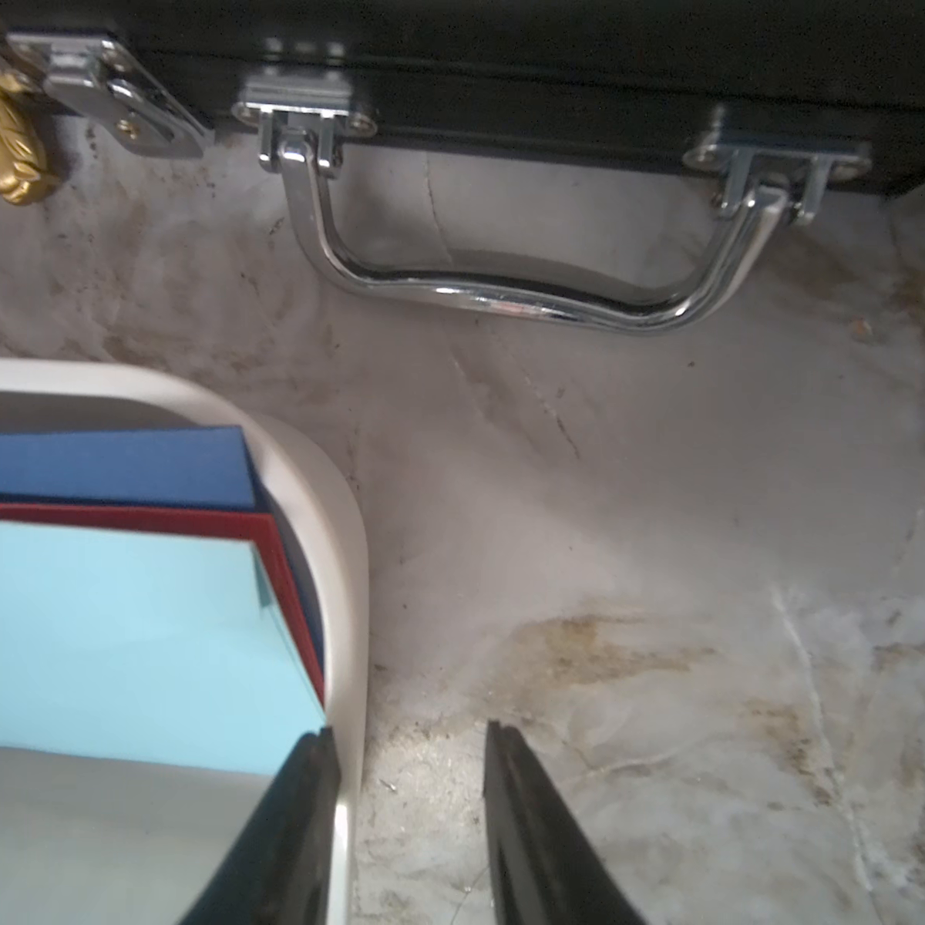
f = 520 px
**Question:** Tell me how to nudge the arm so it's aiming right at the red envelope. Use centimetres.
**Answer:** 3.4 to the left / 3.8 up

